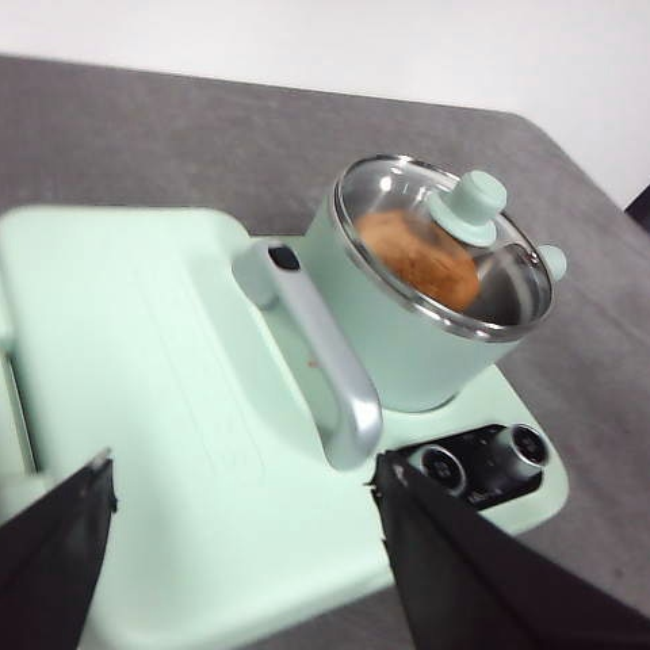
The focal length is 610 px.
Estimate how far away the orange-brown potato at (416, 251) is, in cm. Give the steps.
True size ≈ 9.0 cm
Endpoints: (367, 214), (476, 297)
Size in pixels = √((476 - 367)² + (297 - 214)²) = 137 px
Depth = focal length · true size / size in pixels = 610 · 9.0 / 137 = 40.1 cm
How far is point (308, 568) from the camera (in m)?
0.280
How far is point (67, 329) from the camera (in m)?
0.314
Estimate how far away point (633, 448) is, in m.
0.570
